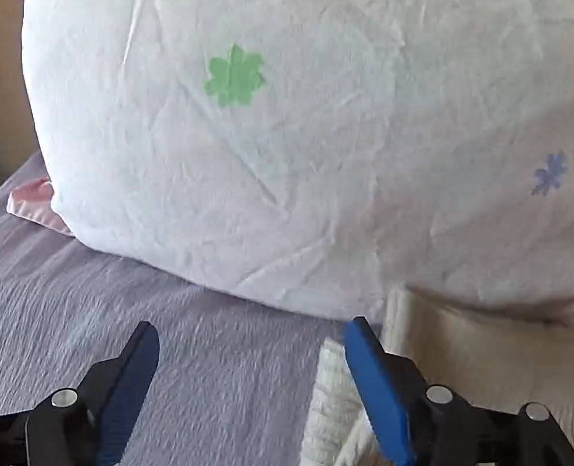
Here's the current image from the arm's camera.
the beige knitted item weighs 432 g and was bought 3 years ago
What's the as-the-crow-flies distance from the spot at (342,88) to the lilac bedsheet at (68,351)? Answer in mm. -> My estimate is 194 mm.
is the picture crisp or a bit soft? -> a bit soft and blurry
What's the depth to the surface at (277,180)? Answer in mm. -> Close to 181 mm.
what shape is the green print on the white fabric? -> it's shaped like a simple flower with rounded petals.
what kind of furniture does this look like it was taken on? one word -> bed
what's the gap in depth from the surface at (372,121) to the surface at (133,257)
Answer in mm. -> Something like 58 mm.
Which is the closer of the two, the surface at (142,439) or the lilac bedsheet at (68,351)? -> It's the surface at (142,439).
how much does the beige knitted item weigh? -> 432 g
